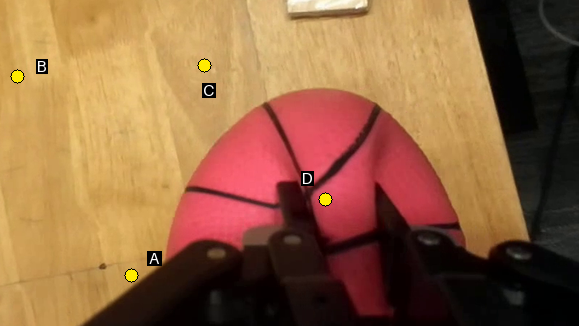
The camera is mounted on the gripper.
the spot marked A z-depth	395 mm
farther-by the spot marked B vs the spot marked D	247 mm
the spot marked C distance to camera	381 mm
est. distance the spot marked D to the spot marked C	251 mm
